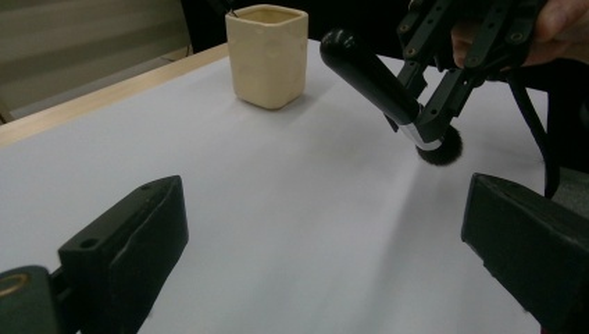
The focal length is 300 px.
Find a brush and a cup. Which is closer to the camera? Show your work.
Brush: at (368, 75), depth ≈ 12.9 cm
Cup: at (267, 54), depth ≈ 34.6 cm
Comparison: 12.9 < 34.6
Closer to the camera: brush
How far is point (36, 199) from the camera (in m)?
0.27
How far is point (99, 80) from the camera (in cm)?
142.0
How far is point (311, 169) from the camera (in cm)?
31.2
